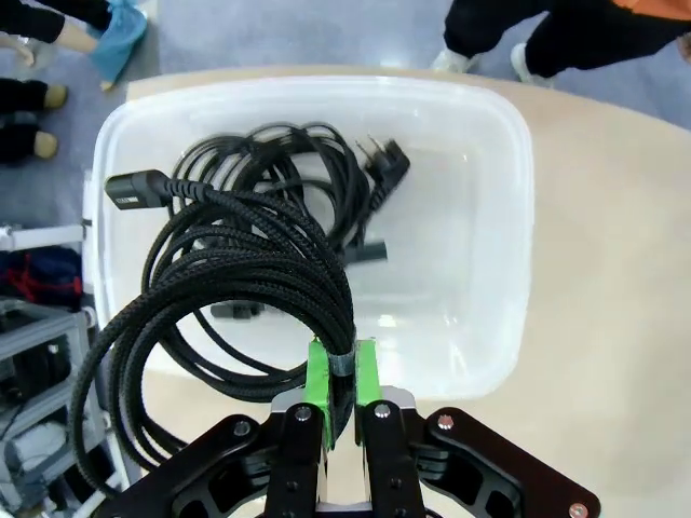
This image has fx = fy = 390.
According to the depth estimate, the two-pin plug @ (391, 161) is 31 centimeters from the camera.
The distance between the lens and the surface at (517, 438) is 38 centimeters.
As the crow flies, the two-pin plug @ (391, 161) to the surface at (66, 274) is 153 centimeters.
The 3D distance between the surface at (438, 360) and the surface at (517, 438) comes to 15 centimeters.
